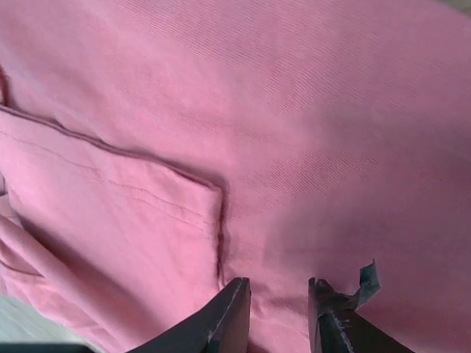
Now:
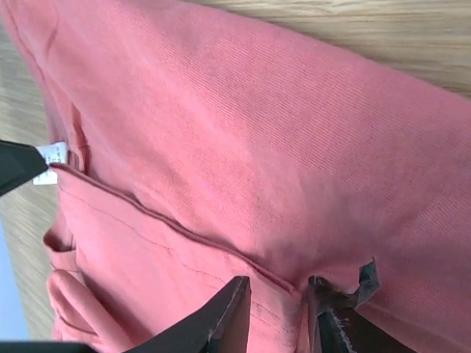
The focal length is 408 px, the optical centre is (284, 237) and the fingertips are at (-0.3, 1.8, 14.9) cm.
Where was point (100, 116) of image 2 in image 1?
[7, 36]
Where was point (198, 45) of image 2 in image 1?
out of view
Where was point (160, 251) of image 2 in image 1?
[87, 174]
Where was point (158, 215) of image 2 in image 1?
[81, 135]
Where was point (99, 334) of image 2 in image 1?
[44, 276]
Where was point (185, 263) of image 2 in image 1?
[113, 181]
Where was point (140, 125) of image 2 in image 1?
[51, 41]
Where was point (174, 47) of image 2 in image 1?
out of view
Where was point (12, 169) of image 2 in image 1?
out of view
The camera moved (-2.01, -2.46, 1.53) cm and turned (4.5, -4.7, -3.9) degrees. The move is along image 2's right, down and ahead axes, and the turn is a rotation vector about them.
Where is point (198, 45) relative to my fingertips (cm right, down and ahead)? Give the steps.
In image 1: out of view, so can't triangulate
Depth ≈ 13.6 cm
Right of the camera = (x − centre x) × depth ÷ focal length = (198 − 284) × 13.6 ÷ 408 = -2.9 cm
Down from the camera = (y − centre y) × depth ÷ focal length = (45 − 237) × 13.6 ÷ 408 = -6.4 cm
Offset = (right, down, depth) − fingertips = (-2.9, -6.4, 13.6) − (-0.3, 1.8, 14.9) = (-2.6, -8.2, -1.3) cm
Would closing now pinch that exact spot? no
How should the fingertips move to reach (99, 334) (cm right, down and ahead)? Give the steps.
In image 1: (44, 276)
Lens distortion: small
Without the rotation = (44, 276) rotated by (-4.5, 4.7, 3.9) degrees = (82, 291)
Disparity in y = 291 − 334 = -43 px
Pixels from centre = 291 − 237 = 54 px
Depth = (focal length × move down − pixels from centre × move ahead) ÷ disparity = (408 × (-2.46) − 54 × 1.53) ÷ (-43) = (-1003.68 − 82.62) ÷ (-43) = -1086.3 ÷ (-43) = 25.3 cm
Right of the camera ≈ -11.6 cm
Down from the camera ≈ 6.1 cm
Offset = (right, down, depth) − fingertips = (-11.6, 6.1, 25.3) − (-0.3, 1.8, 14.9) = (-11.3, 4.3, 10.4) cm
Would closing now pinch that exact spot? no
